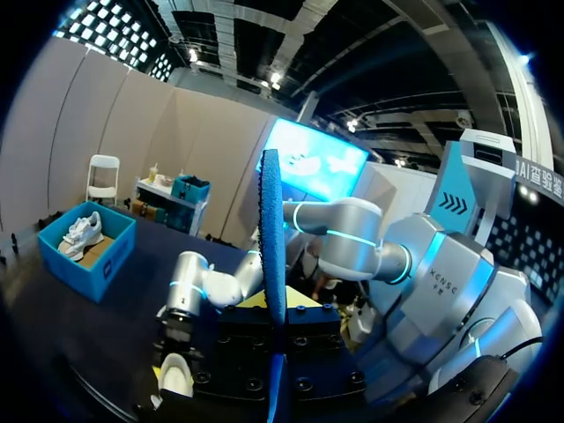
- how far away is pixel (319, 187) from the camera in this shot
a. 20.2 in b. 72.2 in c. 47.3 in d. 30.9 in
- b
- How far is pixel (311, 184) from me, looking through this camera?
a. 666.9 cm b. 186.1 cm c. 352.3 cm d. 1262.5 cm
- b
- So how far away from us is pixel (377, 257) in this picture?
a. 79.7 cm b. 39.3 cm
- b
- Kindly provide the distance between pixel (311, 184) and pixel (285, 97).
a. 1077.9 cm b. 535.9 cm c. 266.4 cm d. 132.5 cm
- b
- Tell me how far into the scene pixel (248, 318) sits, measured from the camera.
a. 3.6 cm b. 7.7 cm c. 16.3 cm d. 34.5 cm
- b
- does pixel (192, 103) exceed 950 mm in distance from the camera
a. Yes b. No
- a
